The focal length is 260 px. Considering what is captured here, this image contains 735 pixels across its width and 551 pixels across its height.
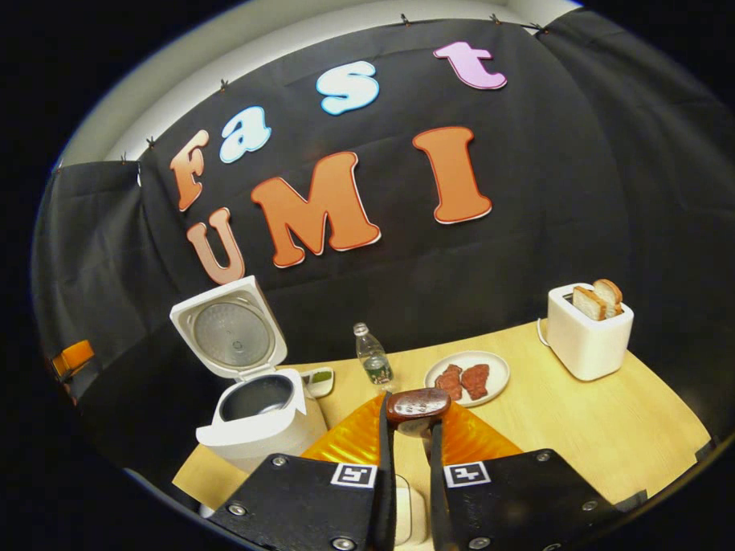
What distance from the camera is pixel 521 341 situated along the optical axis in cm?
58.7

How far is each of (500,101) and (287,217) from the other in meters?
0.761

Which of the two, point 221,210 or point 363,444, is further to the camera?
point 221,210

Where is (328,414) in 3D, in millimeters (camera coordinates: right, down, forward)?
(-113, 395, 561)

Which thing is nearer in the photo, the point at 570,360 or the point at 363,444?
the point at 363,444

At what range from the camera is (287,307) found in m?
0.863

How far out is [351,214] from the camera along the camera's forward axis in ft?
2.338

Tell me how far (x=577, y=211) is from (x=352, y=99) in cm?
77.6

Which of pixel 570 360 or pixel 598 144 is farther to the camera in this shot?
pixel 598 144

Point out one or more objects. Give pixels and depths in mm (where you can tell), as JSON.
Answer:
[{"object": "small bottle", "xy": [373, 357], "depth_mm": 551}, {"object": "toaster", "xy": [588, 332], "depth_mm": 321}, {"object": "pale wooden table", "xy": [614, 435]}, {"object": "wooden spoon", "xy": [417, 407], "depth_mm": 105}, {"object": "cooker", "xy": [260, 419], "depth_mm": 326}]

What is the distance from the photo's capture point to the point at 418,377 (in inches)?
23.96

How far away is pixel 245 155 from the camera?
728 mm

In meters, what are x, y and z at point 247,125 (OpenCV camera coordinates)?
(-0.454, -0.595, 0.693)

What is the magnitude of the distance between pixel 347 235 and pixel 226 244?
1.575 ft

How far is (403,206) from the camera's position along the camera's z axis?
0.677 meters

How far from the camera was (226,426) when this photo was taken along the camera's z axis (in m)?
0.320

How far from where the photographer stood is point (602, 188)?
501 millimetres

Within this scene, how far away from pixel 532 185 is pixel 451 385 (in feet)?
2.104
